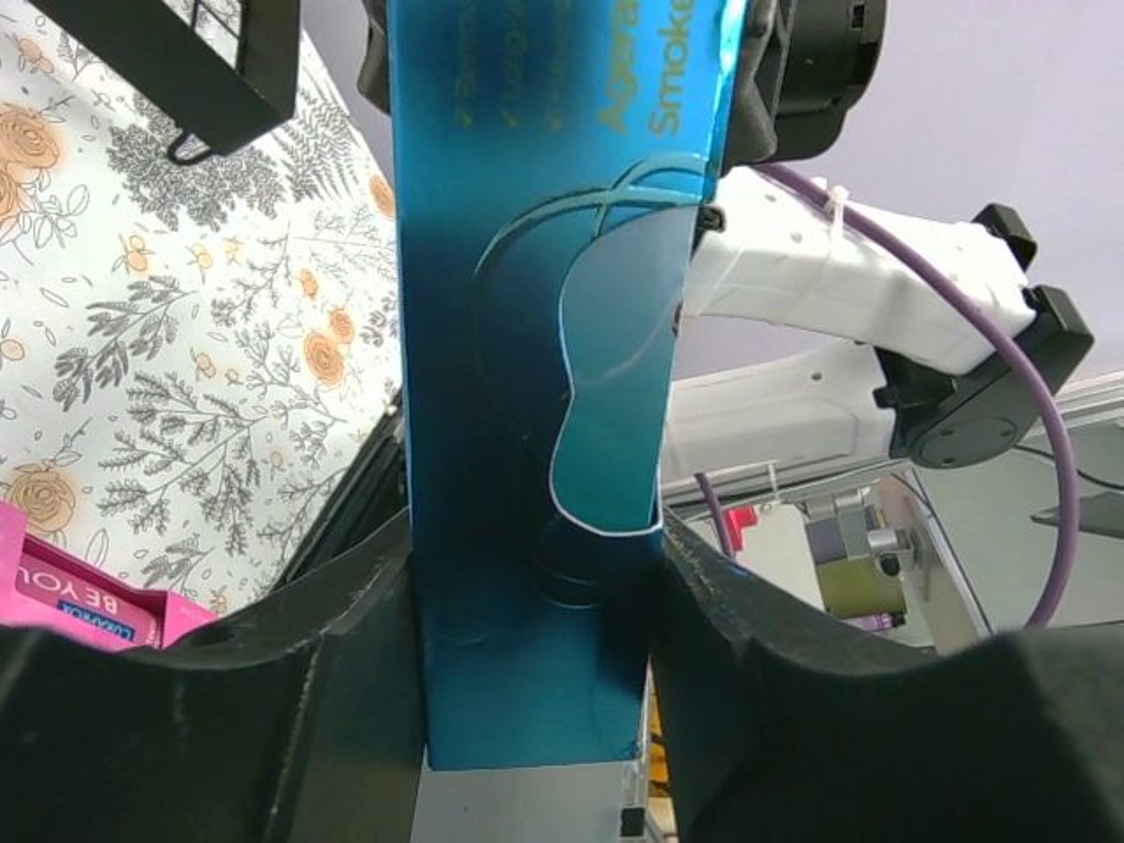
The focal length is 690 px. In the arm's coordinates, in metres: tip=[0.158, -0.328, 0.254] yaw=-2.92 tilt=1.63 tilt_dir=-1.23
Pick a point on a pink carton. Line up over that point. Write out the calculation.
Pink carton: pixel (48, 589)
Where the gripper would land: left of the picture
Offset right in the picture ≈ 0.010 m
Offset up in the picture ≈ 0.043 m
Picture right, in the arm's axes = (cos(yaw), sin(yaw)) = (cos(-2.92), sin(-2.92)) = (-0.976, -0.220)
Picture up, in the arm's axes = (-sin(yaw), cos(yaw)) = (0.220, -0.976)
Move = offset right * picture right + offset up * picture up = 0.010 * (-0.976, -0.220) + 0.043 * (0.220, -0.976) = (0.000, -0.044) m
Goal = tip + move = (0.158, -0.328) + (0.000, -0.044) = (0.158, -0.372) m
Length of the move = sqrt(0.000^2 + (-0.044)^2) = 0.044 m
Lined up already (within 0.02 m)? 0.044 >= 0.02, so no
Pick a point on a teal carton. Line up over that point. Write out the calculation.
Teal carton: pixel (559, 123)
Where the gripper would land: left of the picture
Offset right in the picture ≈ -0.076 m, ignoring height (the point only appears right of the landing spot because of the viewpoint)
Offset up in the picture ≈ -0.013 m
Picture right, in the arm's axes = (cos(yaw), sin(yaw)) = (cos(-2.92), sin(-2.92)) = (-0.976, -0.220)
Picture up, in the arm's axes = (-sin(yaw), cos(yaw)) = (0.220, -0.976)
Move = offset right * picture right + offset up * picture up = -0.076 * (-0.976, -0.220) + (-0.013) * (0.220, -0.976) = (0.071, 0.029) m
Goal = tip + move = (0.158, -0.328) + (0.071, 0.029) = (0.229, -0.299) m
Length of the move = sqrt(0.071^2 + 0.029^2) = 0.077 m
Lined up already (within 0.02 m)? 0.077 >= 0.02, so no
